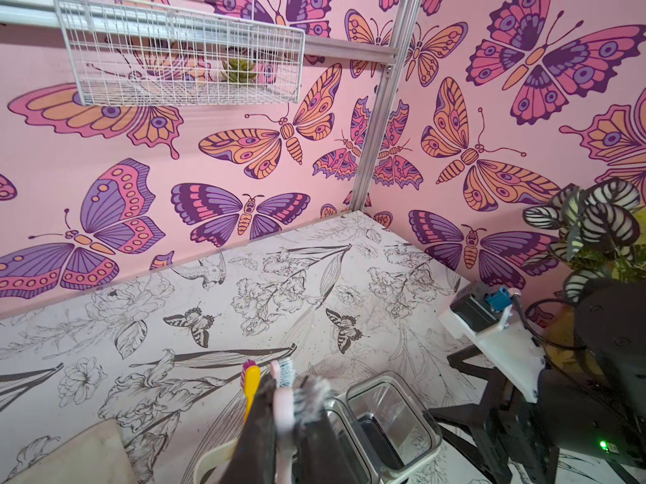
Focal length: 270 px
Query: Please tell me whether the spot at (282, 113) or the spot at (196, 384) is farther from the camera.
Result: spot at (282, 113)
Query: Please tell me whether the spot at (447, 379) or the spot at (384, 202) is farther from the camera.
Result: spot at (384, 202)
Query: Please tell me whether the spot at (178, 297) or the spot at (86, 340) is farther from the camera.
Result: spot at (178, 297)
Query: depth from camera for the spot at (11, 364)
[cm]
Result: 32.6
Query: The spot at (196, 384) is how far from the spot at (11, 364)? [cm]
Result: 25.7
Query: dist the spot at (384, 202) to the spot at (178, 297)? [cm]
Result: 62.7
